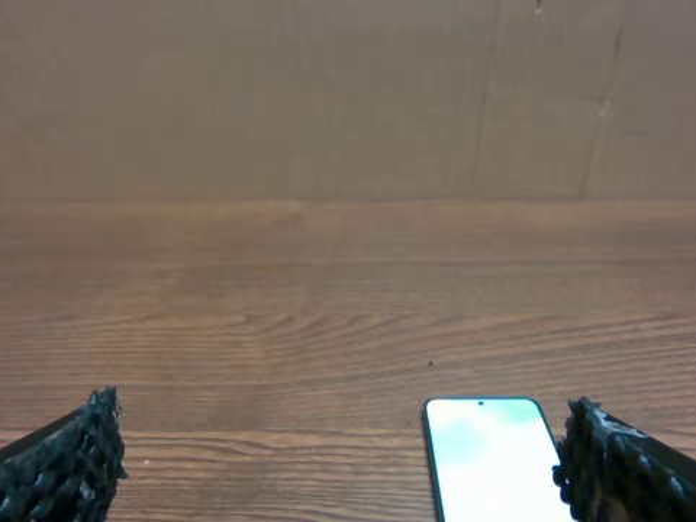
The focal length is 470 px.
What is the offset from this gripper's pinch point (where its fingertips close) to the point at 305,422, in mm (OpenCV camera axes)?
(-27, 71, 211)

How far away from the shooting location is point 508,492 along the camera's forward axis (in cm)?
25.6

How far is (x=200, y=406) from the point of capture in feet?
1.045

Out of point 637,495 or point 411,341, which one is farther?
point 411,341

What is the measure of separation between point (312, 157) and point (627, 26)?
0.393 meters

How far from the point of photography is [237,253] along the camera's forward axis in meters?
0.503

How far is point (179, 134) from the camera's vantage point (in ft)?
1.929

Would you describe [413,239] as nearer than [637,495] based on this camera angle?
No

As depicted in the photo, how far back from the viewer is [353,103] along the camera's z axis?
1.872ft

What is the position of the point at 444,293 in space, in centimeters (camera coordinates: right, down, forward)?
(8.9, 3.0, 43.4)

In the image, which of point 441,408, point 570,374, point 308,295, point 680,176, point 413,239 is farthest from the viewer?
point 680,176

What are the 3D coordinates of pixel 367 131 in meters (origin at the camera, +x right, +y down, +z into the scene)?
(0.024, -0.161, 0.587)

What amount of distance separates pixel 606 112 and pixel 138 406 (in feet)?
1.964

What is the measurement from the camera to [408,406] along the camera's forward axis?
317 millimetres

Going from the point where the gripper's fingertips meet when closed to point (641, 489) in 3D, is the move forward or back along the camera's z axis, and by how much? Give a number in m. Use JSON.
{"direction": "back", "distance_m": 0.021}

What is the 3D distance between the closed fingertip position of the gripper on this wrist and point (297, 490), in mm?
197

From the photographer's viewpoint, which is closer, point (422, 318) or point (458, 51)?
point (422, 318)

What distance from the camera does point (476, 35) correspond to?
535 mm

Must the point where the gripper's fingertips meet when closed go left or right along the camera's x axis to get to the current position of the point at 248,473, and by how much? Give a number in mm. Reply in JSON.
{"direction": "left", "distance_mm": 57}

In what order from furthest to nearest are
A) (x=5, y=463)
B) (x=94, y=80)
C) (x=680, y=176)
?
(x=680, y=176) > (x=94, y=80) > (x=5, y=463)

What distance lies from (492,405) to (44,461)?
0.920 ft

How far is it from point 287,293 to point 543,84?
396 millimetres

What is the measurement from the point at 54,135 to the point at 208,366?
42.8cm

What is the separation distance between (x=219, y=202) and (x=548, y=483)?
1.640 feet

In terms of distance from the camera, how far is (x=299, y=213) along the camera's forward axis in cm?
58.7

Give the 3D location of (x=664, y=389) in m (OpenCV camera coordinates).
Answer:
(0.223, 0.090, 0.328)

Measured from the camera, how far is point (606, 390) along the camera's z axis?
327 millimetres
